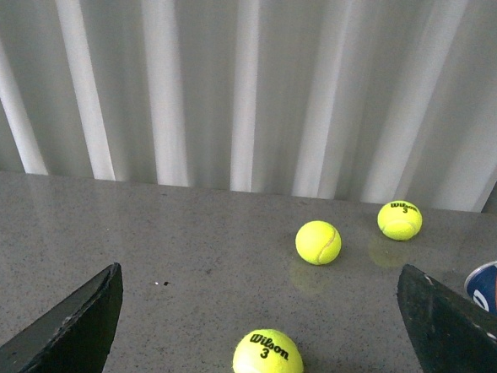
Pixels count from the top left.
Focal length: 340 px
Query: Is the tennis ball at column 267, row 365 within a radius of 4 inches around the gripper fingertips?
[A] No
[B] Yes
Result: [A] No
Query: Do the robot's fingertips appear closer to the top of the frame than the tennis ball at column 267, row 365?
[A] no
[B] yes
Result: [B] yes
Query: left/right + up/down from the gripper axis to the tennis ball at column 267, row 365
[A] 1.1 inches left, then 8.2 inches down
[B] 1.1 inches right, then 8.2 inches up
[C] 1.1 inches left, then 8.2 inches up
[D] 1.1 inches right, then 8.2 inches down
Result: [D] 1.1 inches right, then 8.2 inches down
